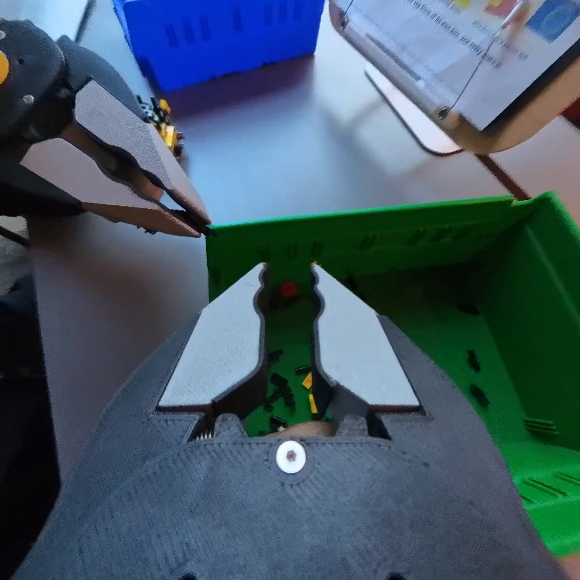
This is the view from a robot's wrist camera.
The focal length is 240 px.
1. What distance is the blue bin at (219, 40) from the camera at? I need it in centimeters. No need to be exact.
Roughly 35 centimeters.
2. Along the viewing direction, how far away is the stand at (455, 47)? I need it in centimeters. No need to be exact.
Depth: 26 centimeters.
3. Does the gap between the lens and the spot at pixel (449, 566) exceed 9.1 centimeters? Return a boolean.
False
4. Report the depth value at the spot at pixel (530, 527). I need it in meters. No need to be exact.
Depth: 0.04 meters.
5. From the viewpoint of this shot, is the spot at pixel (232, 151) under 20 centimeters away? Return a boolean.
False
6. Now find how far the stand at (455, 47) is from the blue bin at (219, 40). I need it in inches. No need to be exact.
They're about 12 inches apart.
